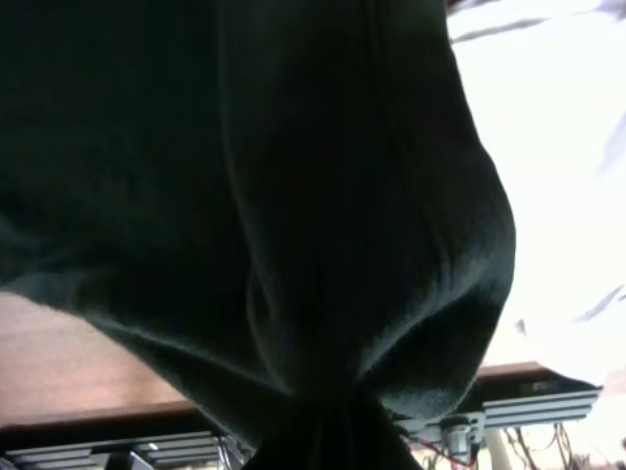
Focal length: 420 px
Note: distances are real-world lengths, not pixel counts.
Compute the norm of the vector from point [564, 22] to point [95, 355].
approx. 36.8 cm
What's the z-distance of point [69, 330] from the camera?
approx. 31.7 cm
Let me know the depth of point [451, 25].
approx. 16.8 cm
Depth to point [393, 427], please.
approx. 6.5 cm
